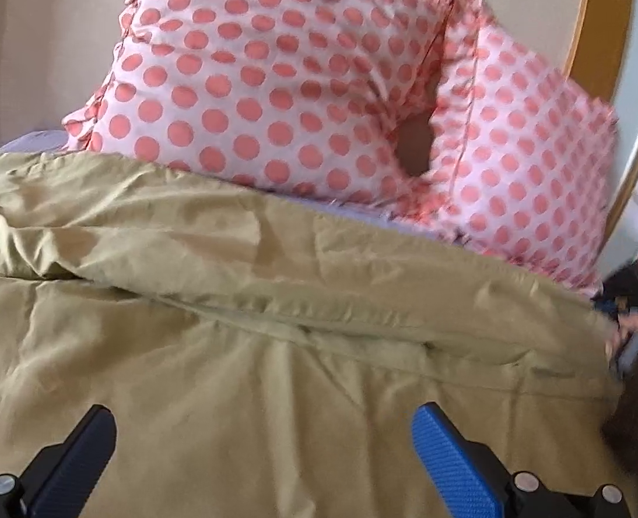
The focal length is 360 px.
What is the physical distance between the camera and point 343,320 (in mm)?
223

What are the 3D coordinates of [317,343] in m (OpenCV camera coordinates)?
(0.000, 0.052, 0.216)

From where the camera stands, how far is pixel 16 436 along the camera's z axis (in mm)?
96

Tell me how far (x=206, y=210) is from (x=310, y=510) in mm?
256

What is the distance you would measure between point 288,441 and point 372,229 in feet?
0.951

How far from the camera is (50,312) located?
5.89 inches

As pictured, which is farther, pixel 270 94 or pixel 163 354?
pixel 270 94

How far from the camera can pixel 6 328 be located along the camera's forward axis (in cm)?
13.0

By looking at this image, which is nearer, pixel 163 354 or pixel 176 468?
pixel 176 468

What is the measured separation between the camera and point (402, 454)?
16.7cm

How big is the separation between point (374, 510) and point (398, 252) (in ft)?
0.894

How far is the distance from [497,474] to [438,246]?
38.0 centimetres

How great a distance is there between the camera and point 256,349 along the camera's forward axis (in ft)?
0.646

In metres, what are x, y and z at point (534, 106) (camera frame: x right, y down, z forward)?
(0.331, -0.239, 0.436)

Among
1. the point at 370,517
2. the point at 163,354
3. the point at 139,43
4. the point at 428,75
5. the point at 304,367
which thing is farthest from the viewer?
the point at 428,75

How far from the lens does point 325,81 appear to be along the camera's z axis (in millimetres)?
405

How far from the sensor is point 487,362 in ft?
0.844

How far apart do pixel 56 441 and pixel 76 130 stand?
39.5 cm

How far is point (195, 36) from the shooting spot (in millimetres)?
344

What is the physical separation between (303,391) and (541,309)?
1.241 feet

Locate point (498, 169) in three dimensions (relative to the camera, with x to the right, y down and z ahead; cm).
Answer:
(26.0, -13.5, 46.0)

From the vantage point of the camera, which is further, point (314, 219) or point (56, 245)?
point (314, 219)

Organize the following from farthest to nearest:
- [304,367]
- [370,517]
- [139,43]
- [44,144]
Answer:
[44,144] → [139,43] → [304,367] → [370,517]
